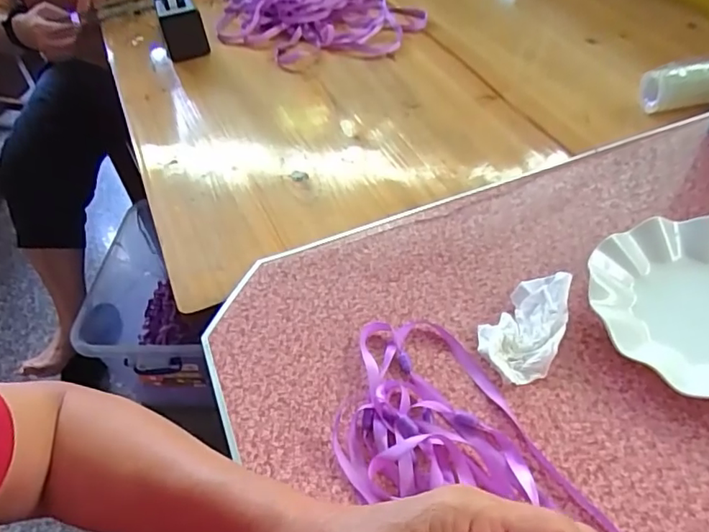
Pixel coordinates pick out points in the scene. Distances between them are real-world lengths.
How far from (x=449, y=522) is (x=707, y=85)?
637 mm

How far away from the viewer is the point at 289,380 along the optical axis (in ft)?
1.411

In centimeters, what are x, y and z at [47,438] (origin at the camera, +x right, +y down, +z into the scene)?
(-18.7, 10.6, 33.2)

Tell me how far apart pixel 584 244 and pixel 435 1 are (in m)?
0.623

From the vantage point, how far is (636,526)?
0.333 metres

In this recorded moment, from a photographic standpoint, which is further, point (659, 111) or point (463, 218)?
point (659, 111)

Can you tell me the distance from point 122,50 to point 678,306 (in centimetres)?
89.6

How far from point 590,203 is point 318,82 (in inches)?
17.32

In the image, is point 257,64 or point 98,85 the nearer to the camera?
point 257,64

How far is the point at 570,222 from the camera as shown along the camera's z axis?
524mm

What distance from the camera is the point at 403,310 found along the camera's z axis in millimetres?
471

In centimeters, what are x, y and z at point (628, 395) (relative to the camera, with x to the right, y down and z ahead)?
(20.3, 9.6, 39.6)

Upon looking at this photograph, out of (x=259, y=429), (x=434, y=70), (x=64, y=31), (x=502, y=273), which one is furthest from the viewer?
(x=64, y=31)

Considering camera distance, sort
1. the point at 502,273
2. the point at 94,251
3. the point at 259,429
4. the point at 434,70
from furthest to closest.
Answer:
the point at 94,251 > the point at 434,70 > the point at 502,273 > the point at 259,429

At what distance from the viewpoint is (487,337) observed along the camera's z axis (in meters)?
0.433

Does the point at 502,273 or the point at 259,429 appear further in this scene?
the point at 502,273

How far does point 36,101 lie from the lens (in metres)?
1.205

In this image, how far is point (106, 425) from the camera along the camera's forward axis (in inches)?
13.40

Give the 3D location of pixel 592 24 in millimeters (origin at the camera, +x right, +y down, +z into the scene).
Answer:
(408, -409, 963)

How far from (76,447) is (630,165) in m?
0.555

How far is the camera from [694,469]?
0.355 metres

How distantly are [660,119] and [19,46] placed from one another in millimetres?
1147

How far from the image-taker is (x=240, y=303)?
491mm
